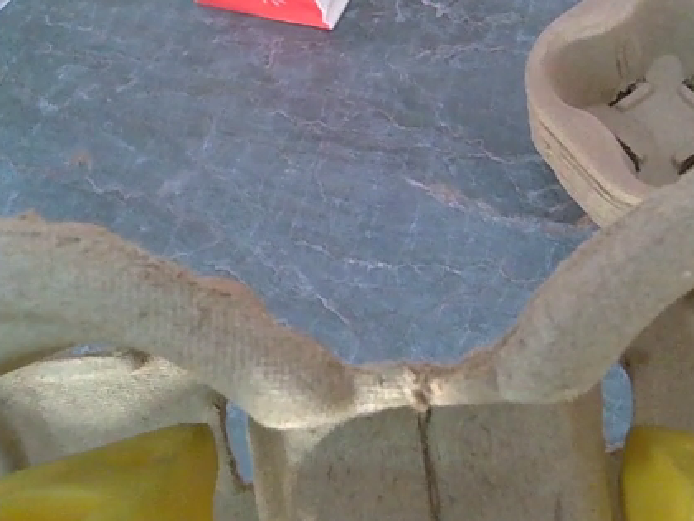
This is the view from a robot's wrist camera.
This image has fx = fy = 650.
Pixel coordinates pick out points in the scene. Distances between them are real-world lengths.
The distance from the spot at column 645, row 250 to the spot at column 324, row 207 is 30cm.
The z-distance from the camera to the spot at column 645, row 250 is 6cm.
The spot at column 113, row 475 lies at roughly 8cm from the camera.
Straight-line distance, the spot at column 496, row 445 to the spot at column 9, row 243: 6cm.
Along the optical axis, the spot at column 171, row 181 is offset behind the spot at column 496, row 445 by 32cm.
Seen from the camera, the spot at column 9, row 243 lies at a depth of 7cm.
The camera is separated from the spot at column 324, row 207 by 36cm.
